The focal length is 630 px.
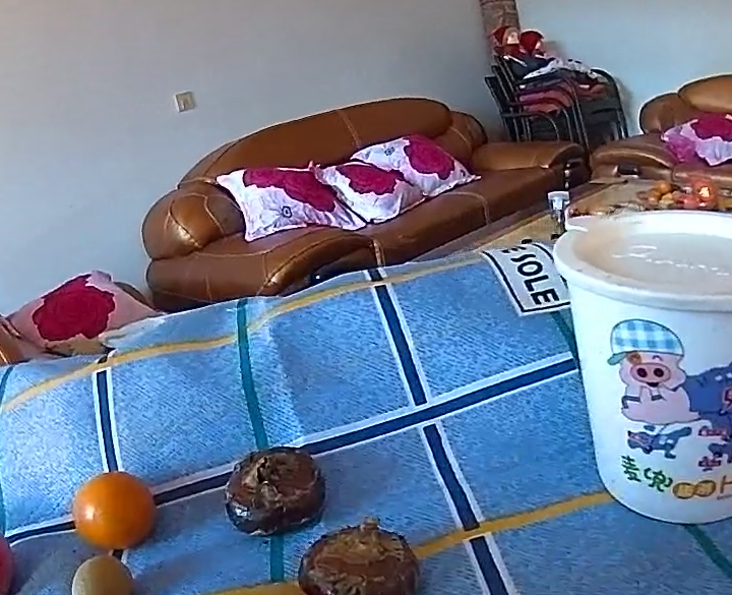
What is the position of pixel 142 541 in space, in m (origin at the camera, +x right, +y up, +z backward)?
(-0.103, -0.107, -0.256)

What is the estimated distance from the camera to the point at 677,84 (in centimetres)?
345.3

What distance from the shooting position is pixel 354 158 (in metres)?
2.883

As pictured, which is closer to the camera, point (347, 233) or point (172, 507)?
point (172, 507)

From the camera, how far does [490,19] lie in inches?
162.85

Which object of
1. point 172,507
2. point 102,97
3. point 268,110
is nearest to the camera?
point 172,507

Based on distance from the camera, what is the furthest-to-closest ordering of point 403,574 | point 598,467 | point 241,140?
point 241,140
point 598,467
point 403,574

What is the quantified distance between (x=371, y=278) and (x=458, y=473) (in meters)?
0.119

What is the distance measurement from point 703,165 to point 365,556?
3.045 m

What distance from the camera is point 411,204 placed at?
261.6 centimetres

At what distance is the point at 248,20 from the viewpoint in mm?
2916

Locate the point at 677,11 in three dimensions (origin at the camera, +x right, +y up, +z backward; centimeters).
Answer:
(187.5, 190.8, -328.5)

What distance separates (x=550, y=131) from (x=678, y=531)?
3754 mm

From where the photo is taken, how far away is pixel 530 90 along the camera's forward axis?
11.935 ft

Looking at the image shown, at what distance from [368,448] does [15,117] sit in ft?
8.320

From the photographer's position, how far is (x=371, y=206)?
2488 millimetres

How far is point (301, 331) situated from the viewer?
0.313 metres

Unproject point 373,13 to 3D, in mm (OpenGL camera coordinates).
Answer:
(42, 1713, -3462)

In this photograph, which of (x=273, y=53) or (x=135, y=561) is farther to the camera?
(x=273, y=53)

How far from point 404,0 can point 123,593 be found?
3.968 m

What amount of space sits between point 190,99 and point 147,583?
111.32 inches

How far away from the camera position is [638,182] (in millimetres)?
2286

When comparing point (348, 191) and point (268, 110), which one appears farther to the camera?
point (268, 110)
